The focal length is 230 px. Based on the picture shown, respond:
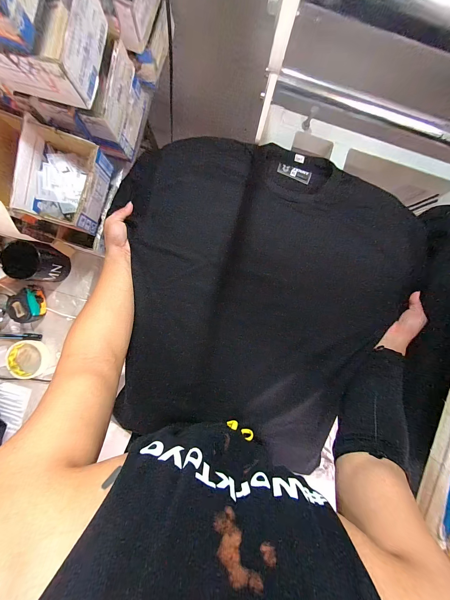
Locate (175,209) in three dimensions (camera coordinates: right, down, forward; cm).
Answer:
(-10.0, -18.2, 45.8)

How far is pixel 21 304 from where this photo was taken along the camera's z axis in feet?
1.736

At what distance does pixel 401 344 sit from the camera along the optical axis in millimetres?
450

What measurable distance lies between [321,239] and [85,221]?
1.558 feet

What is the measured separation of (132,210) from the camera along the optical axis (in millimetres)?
476

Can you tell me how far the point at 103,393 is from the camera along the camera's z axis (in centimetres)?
29.6

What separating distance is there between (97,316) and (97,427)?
7.14 inches

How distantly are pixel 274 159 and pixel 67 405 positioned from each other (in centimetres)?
53.3

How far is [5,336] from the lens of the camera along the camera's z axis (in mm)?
583

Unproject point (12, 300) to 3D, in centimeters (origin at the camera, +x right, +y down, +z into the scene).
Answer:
(-49.7, 0.0, 53.2)

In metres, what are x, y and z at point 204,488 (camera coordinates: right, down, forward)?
(-0.020, 0.185, 0.224)

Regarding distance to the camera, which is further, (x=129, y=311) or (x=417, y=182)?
(x=417, y=182)

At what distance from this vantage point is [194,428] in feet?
1.264

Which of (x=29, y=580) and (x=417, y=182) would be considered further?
(x=417, y=182)

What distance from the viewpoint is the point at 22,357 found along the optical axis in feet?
1.919

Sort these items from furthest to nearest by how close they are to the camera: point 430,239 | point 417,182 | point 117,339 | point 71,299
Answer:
point 417,182
point 71,299
point 430,239
point 117,339

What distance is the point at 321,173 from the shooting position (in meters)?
0.471

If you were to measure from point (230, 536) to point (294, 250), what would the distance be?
0.440 meters

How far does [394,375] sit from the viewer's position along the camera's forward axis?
16.95 inches

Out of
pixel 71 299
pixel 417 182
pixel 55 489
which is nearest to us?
pixel 55 489

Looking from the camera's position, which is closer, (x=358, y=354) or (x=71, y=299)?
(x=358, y=354)

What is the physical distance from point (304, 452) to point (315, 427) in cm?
5.3

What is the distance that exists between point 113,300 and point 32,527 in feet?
1.008
